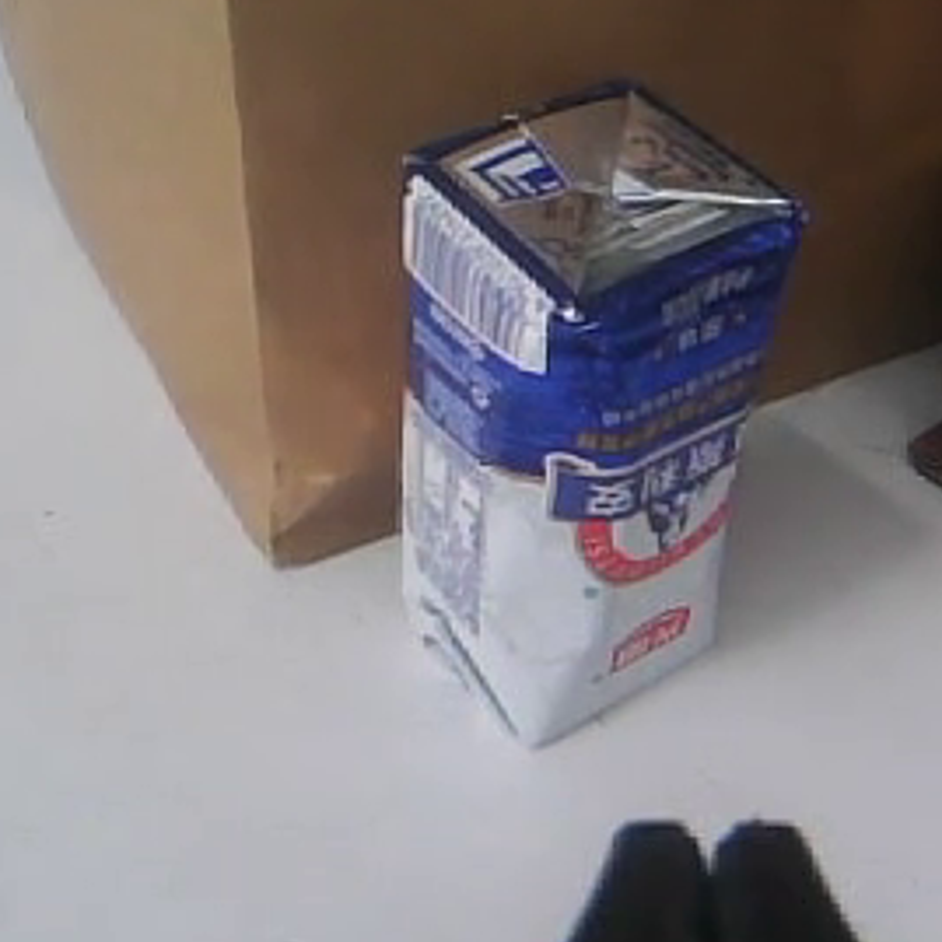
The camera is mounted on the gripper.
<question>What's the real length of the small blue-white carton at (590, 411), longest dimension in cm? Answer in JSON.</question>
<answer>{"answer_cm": 10.8}</answer>
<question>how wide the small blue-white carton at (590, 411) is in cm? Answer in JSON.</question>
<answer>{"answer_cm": 5.4}</answer>
